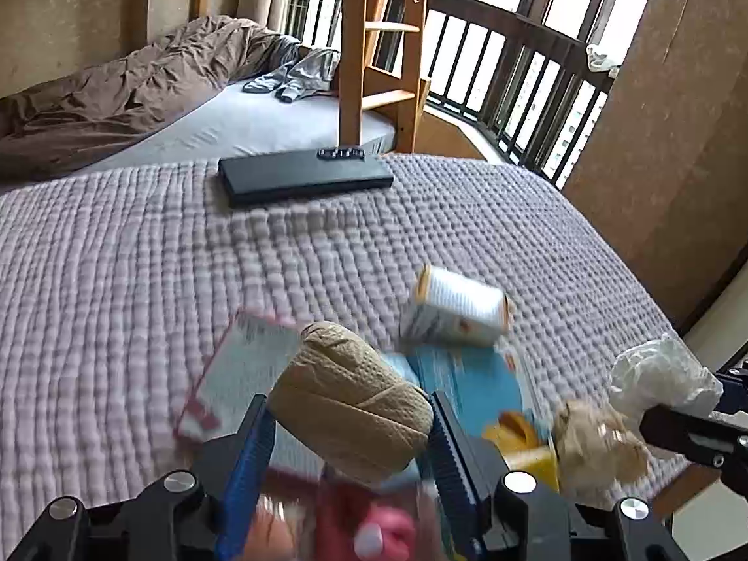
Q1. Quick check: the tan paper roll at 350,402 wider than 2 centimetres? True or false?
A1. True

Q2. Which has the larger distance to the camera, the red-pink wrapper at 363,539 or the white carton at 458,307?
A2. It would be the white carton.

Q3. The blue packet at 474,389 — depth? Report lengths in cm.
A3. Its depth is about 22.4 centimetres.

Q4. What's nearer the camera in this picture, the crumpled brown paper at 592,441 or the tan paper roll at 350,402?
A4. It looks like the tan paper roll is nearer.

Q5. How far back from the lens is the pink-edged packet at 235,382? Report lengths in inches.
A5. It's 7.8 inches away.

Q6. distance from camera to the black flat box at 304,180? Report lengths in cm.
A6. About 34.2 centimetres from the camera.

